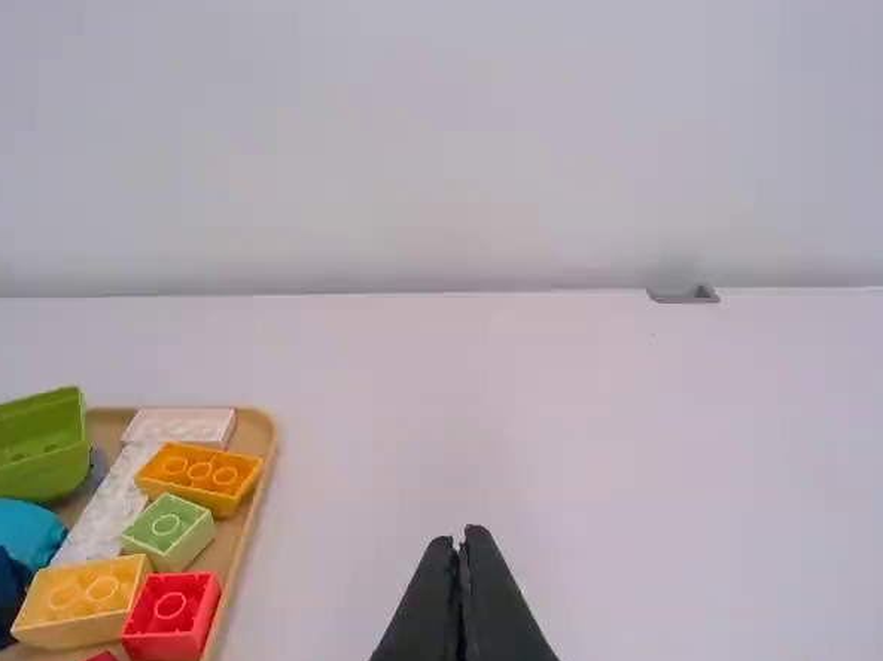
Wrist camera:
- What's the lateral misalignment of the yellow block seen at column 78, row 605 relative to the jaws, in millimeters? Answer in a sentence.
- Laterally, the yellow block seen at column 78, row 605 lies away from the gripper tips by 172mm to the left.
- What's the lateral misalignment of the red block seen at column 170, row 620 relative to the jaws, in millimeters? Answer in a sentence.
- Laterally, the red block seen at column 170, row 620 lies away from the gripper tips by 127mm to the left.
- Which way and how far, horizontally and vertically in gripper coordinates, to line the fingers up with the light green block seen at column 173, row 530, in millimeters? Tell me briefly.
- You'd move 146mm to the left and 140mm down.
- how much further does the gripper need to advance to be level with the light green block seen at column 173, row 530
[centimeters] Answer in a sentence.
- Depth-wise, along the approach, the light green block seen at column 173, row 530 lies in front of the fingers by 15.5cm.
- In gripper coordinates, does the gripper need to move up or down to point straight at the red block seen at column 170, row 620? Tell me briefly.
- It's down.
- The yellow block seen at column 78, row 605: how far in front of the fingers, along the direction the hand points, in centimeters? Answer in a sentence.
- Along where the gripper points, the separation between its tips and the yellow block seen at column 78, row 605 is 11.3cm.
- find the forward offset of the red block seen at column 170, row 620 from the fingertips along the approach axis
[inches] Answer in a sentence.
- Moving straight along its axis, the tool tip reaches the level of the red block seen at column 170, row 620 after 4.2in.
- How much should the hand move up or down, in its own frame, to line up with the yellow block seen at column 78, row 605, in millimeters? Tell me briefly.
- It's 145mm down in the gripper's frame.
